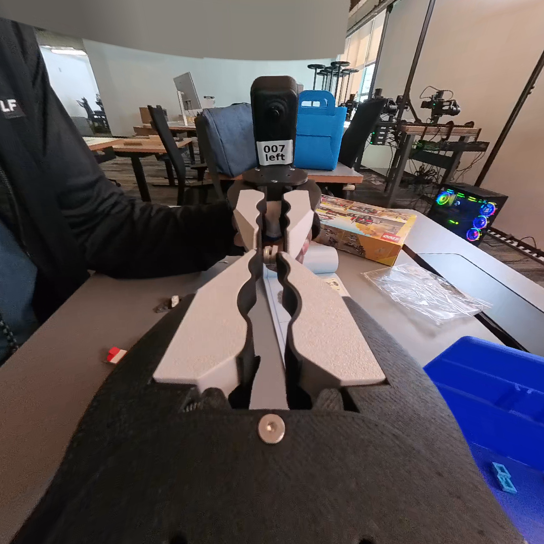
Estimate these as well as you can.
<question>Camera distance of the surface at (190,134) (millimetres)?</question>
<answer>3800</answer>
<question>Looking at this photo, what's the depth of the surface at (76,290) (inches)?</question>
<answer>13.8</answer>
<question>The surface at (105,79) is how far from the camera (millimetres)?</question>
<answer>4824</answer>
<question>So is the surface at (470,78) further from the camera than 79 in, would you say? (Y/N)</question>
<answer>Y</answer>
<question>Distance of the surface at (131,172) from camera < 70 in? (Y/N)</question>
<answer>N</answer>
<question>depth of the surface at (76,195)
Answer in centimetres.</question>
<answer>30.8</answer>
